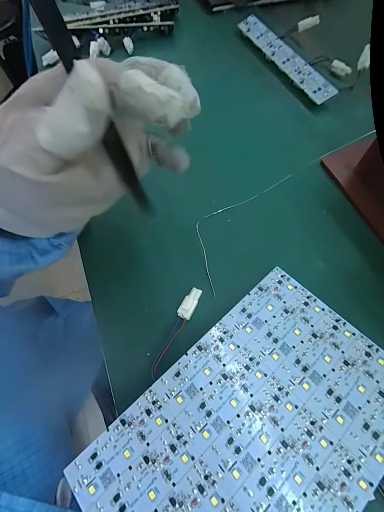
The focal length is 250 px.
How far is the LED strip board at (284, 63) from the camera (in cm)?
31.1
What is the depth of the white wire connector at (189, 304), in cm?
19.1
